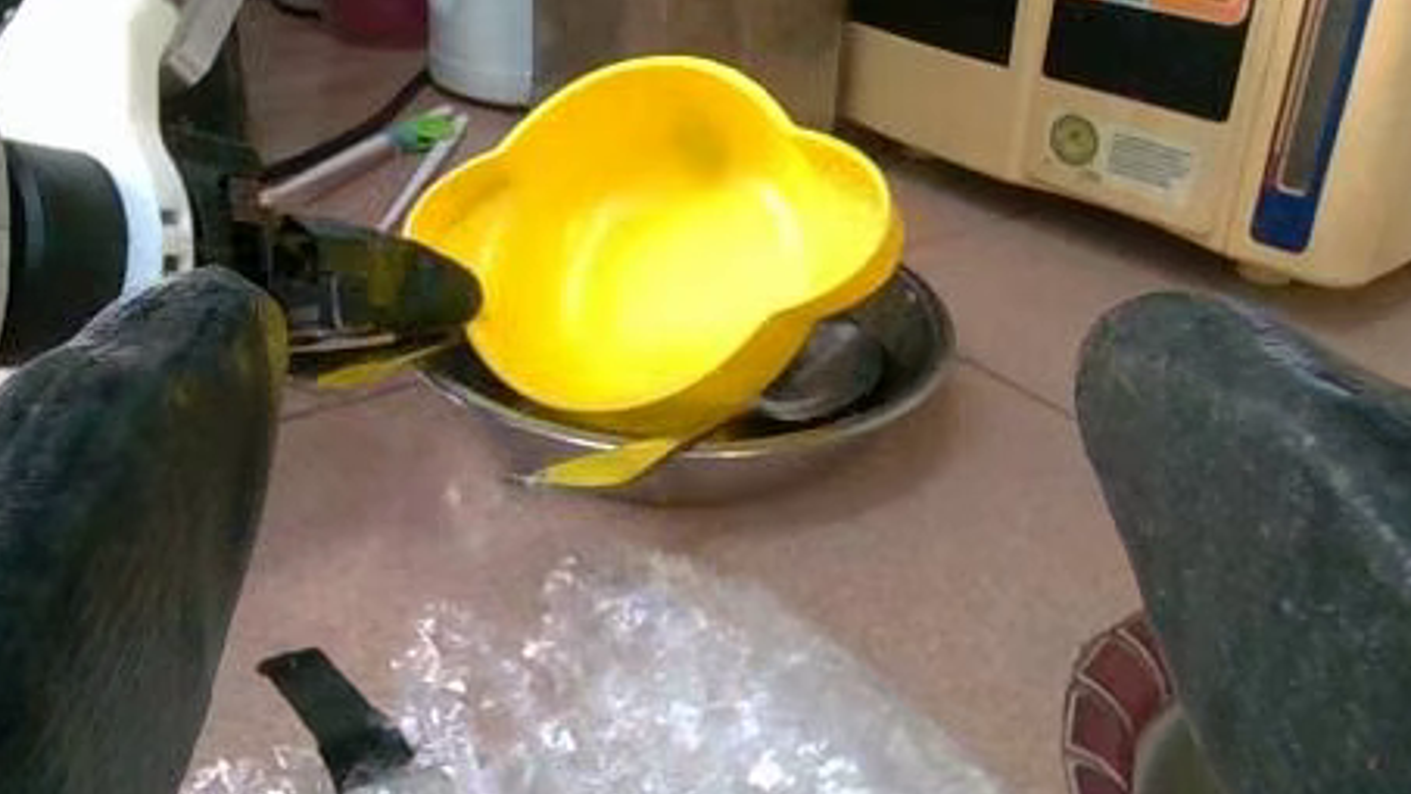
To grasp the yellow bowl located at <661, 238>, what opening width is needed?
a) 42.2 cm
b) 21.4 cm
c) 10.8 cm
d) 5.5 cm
c

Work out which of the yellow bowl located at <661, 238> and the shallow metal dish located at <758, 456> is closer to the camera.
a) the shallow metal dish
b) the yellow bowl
a

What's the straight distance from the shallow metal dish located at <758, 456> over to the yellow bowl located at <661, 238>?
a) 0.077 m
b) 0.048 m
a

